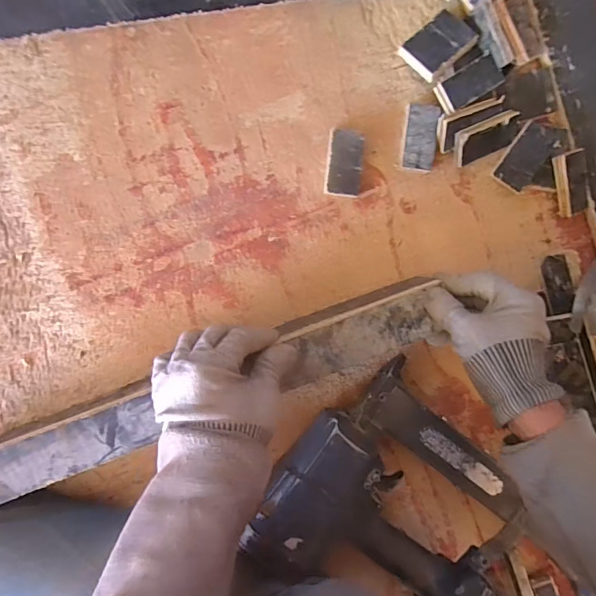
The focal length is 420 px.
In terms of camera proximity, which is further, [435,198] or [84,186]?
[435,198]

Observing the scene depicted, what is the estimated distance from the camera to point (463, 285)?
1.296 feet

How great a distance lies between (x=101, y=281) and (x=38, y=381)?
120 millimetres

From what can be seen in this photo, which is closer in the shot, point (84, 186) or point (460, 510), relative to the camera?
point (84, 186)

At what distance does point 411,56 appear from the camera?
432 millimetres

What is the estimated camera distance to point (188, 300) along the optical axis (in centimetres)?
43.7

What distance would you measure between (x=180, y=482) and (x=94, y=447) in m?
0.121

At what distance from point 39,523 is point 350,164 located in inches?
18.43

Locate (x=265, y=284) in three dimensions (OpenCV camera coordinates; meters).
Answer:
(-0.034, -0.015, 0.446)

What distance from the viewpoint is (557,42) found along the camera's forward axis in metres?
0.454

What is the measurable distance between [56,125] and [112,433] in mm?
301

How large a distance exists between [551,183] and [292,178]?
0.291 metres

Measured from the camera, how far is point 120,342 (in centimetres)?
43.0

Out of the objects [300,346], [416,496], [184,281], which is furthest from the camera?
[416,496]

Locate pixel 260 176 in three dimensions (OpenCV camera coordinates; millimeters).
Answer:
(-39, -127, 436)

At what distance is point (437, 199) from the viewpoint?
46.1 cm

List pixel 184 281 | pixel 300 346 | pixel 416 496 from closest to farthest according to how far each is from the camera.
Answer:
pixel 300 346 → pixel 184 281 → pixel 416 496

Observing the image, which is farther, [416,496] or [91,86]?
[416,496]

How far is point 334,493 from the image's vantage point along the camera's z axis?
0.396m

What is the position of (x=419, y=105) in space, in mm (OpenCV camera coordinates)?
(128, -204, 441)

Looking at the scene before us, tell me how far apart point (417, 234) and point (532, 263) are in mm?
146

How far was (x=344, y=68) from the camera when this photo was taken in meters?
0.438

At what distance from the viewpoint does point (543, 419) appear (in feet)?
1.035
